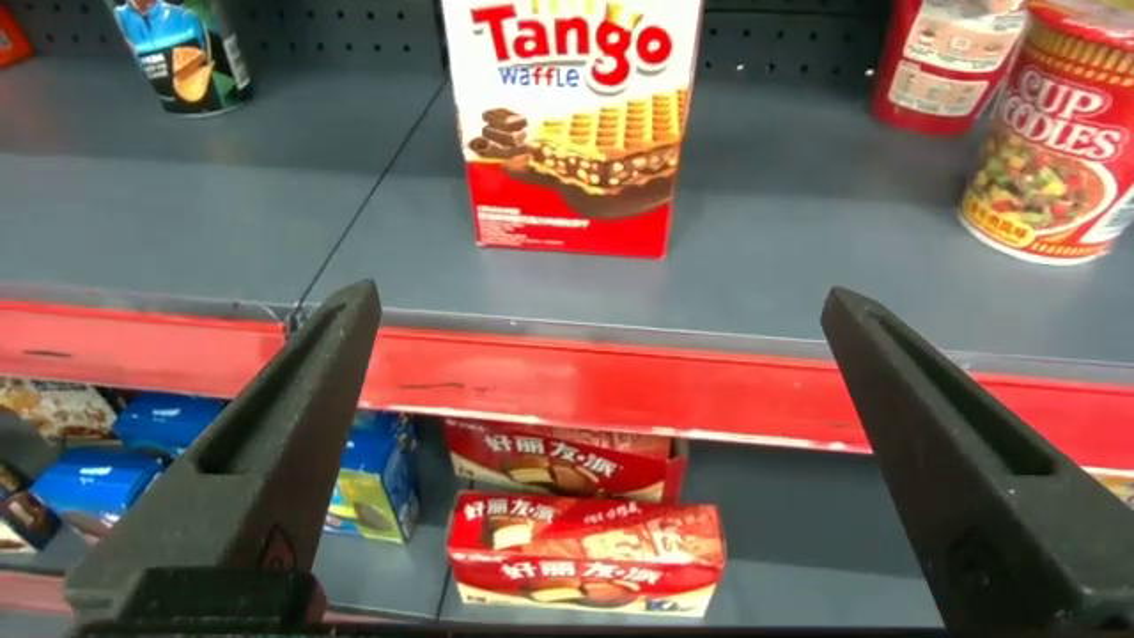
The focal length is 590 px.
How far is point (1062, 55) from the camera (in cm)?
25.1
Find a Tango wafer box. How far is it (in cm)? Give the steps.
Pixel: (576, 116)
Opposite edges: (459, 129), (684, 129)
Apparent span = 684 − 459 = 225 px
Real span ≈ 10.0 cm
Depth = focal length × real span ÷ apparent span = 590 × 10.0 ÷ 225 = 26.2 cm
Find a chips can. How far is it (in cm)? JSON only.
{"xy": [178, 43], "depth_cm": 38.8}
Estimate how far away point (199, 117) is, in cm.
42.4
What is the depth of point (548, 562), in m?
0.506
